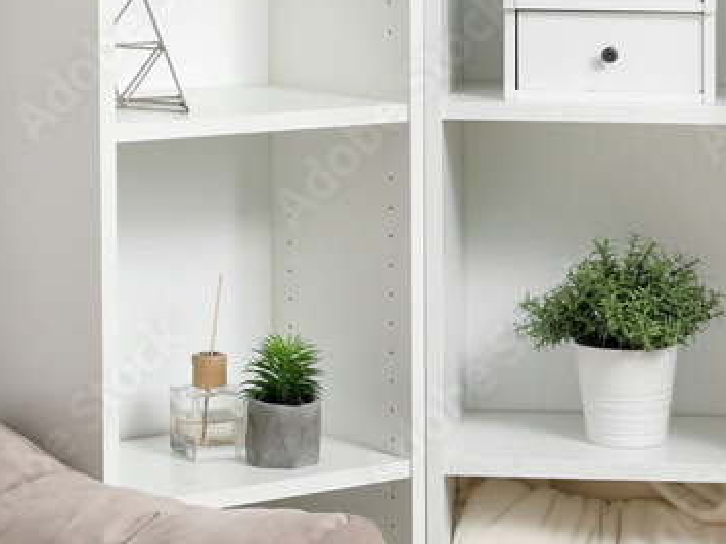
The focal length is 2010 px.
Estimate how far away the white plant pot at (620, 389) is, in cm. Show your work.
Edge pixels: (573, 350), (679, 350)
Actual size ~ 12.7 cm
Apparent size = 679 - 573 = 106 px
Distance = focal length * actual size / apparent size = 2010 * 12.7 / 106 = 240.8 cm
